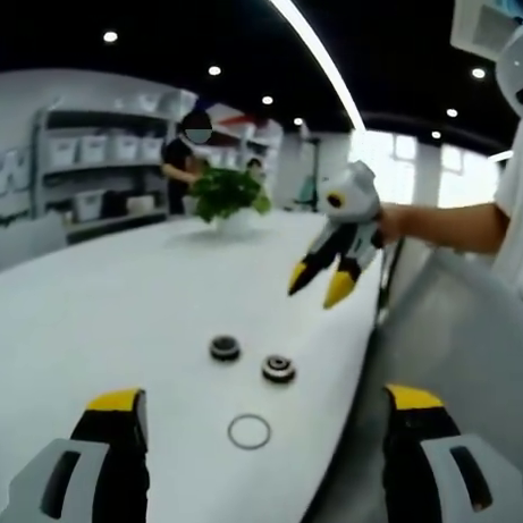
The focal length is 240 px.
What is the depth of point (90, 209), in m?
1.860
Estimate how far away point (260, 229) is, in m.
1.153
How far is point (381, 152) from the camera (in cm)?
417.0
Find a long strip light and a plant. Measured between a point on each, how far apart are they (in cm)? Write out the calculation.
Long strip light: at (338, 84), depth ~ 242.0 cm
Plant: at (222, 192), depth ~ 86.8 cm
Offset across the image ~ 269.2 cm
Depth offset = 242.0 - 86.8 = 155.2 cm
Distance = sqrt(offset across the image**2 + depth offset**2) = sqrt(269.2**2 + 155.2**2) = 310.7 cm
